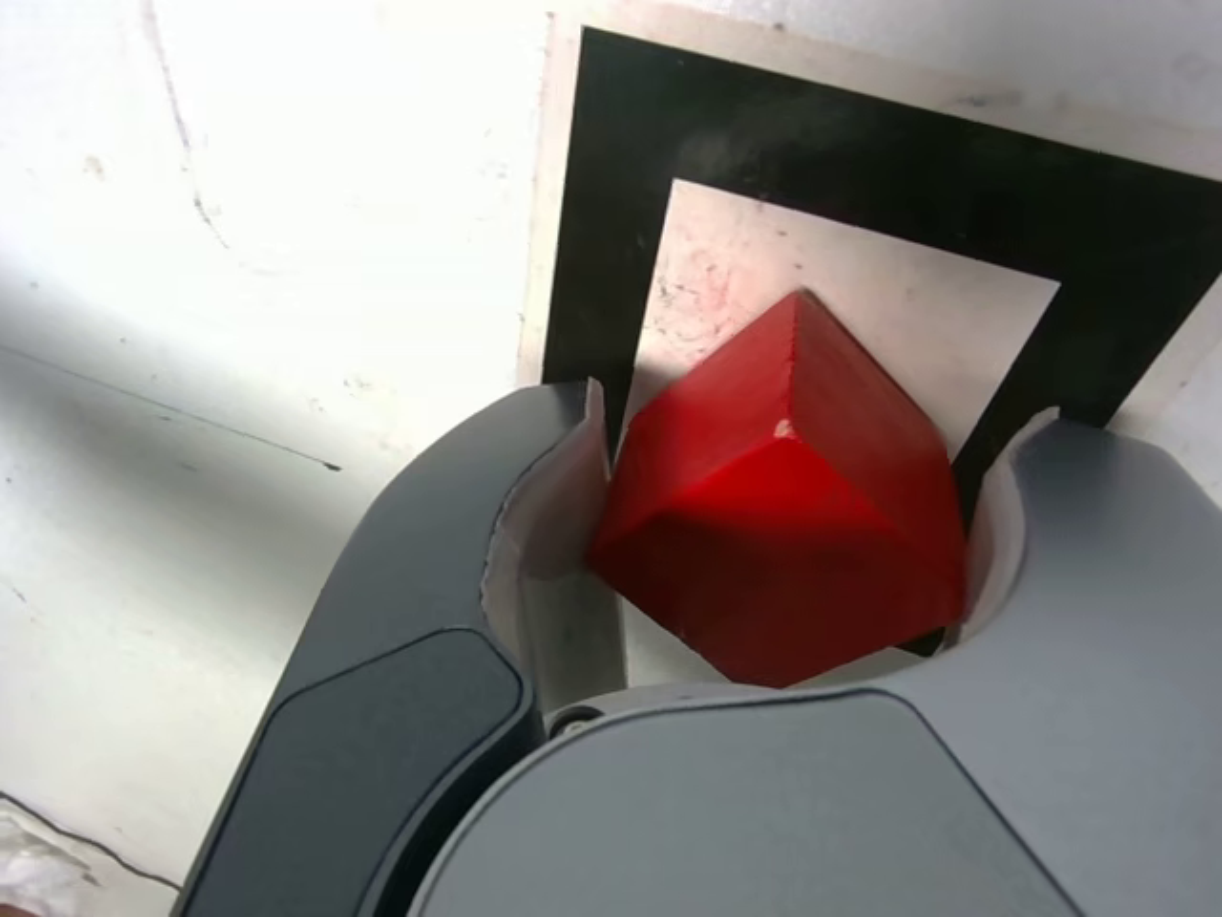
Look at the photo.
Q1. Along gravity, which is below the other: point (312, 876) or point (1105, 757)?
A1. point (1105, 757)

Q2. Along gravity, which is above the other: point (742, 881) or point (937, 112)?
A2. point (742, 881)

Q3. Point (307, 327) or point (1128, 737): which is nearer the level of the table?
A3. point (307, 327)

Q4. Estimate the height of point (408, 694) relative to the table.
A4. 8.6 cm

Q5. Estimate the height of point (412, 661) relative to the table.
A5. 8.2 cm

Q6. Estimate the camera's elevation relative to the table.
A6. 11.9 cm

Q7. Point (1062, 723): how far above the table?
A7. 7.8 cm

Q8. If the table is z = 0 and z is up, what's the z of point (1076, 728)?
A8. 7.9 cm

